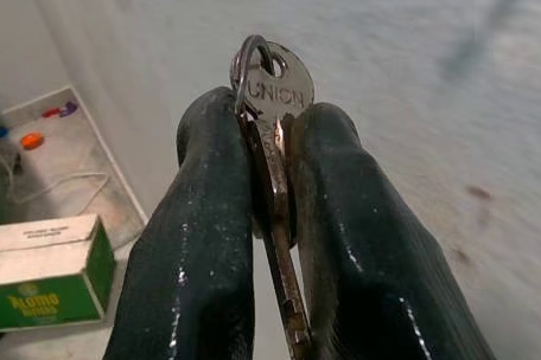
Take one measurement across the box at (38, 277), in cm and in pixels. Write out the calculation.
Real size ≈ 22.9 cm
Opposite edges: (32, 221), (45, 326)
Size in pixels = √((45 - 32)² + (326 - 221)²) = 106 px
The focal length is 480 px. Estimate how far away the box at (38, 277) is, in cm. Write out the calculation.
Distance from the camera = focal length × real size / size in pixels = 480 × 22.9 / 106 = 103.7 cm
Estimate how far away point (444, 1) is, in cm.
11.5
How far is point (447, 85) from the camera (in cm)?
12.5
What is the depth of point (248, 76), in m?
0.103
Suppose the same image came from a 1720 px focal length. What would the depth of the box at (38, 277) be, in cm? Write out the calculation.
Distance from the camera = focal length × real size / size in pixels = 1720 × 22.9 / 106 = 371.6 cm
